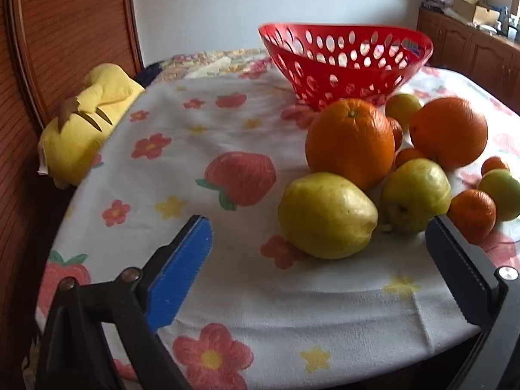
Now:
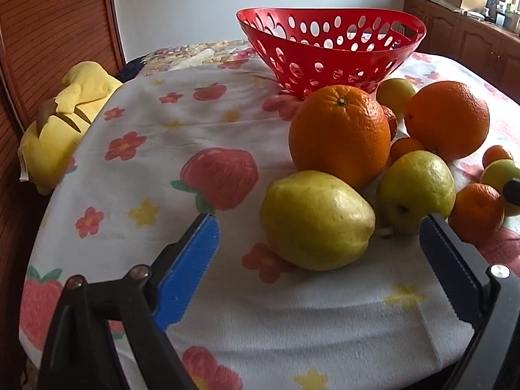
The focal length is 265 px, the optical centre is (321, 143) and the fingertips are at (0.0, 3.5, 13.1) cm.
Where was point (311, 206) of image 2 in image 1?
[324, 201]
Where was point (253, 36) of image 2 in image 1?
[273, 51]
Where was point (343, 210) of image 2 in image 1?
[349, 206]
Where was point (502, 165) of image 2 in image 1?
[497, 174]
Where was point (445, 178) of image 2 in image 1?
[441, 183]
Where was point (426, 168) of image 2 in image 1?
[423, 174]
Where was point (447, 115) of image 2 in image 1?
[448, 128]
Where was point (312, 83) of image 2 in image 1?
[327, 95]
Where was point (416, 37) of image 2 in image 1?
[424, 53]
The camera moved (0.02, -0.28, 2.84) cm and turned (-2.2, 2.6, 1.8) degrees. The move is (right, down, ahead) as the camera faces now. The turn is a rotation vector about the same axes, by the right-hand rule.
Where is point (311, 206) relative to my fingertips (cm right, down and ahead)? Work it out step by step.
Match in image 1: (324, 201)
Lens distortion: small
With the camera's turn undone = (324, 201) rotated by (2.2, -2.6, -1.8) degrees = (314, 191)
Shift in y = 191 - 206 = -15 px
Pixels from centre = 191 - 143 = 48 px
Depth = (focal length * move down - pixels from centre * move ahead) / shift = (265 * (-0.28) - 48 * 2.84) / (-15) = (-74.2 - 136.32) / (-15) = -210.52 / (-15) = 14.0 cm
Right of the camera = (x - centre x) * depth / focal length = (311 - 321) * 14.0 / 265 = -0.5 cm
Down from the camera = (y - centre y) * depth / focal length = (206 - 143) * 14.0 / 265 = 3.3 cm
Offset = (right, down, depth) - fingertips = (-0.5, 3.3, 14.0) - (0.0, 3.5, 13.1) = (-0.5, -0.2, 0.9) cm
Is that point where the fingertips would close? maybe
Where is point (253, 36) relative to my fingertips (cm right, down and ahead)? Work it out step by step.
Match in image 1: (273, 51)
Lens distortion: too large to triangulate
Depth ≈ 25.8 cm
Right of the camera ≈ -7.2 cm
Down from the camera ≈ -11.3 cm
Offset = (right, down, depth) - fingertips = (-7.2, -11.3, 25.8) - (0.0, 3.5, 13.1) = (-7.2, -14.8, 12.7) cm
Is that point where the fingertips would close? no
